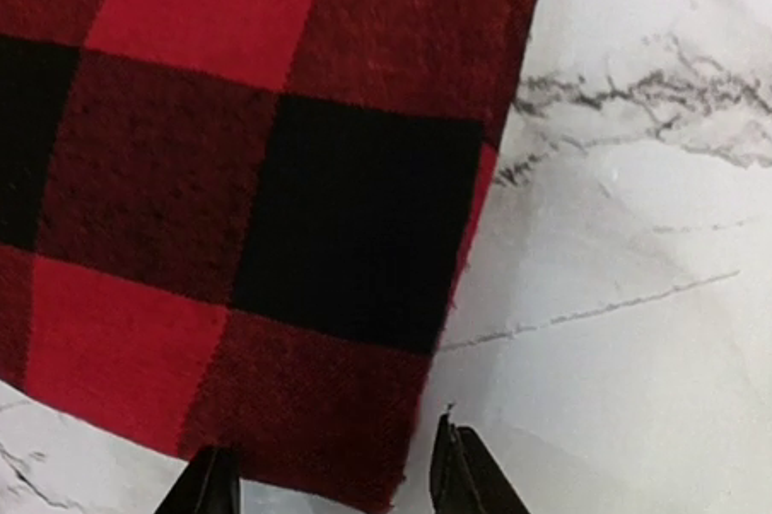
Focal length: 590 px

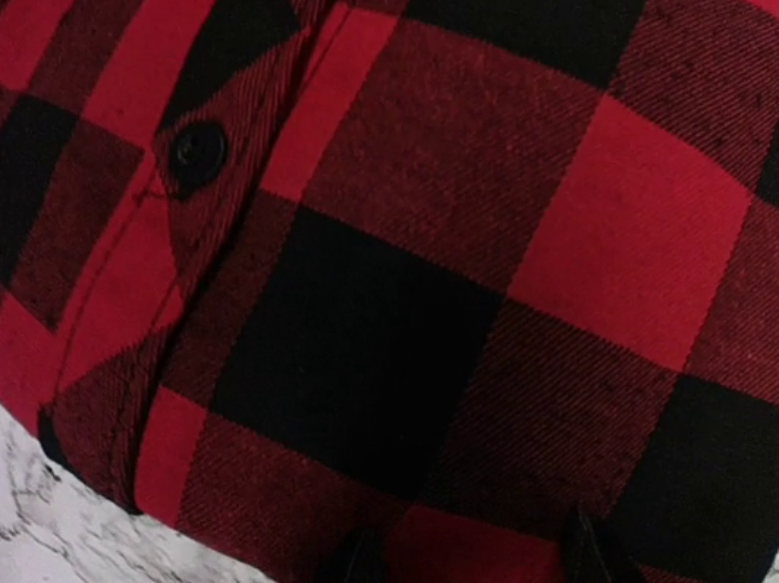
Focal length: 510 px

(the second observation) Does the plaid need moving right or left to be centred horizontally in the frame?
Left.

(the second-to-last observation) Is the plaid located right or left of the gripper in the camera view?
Left.

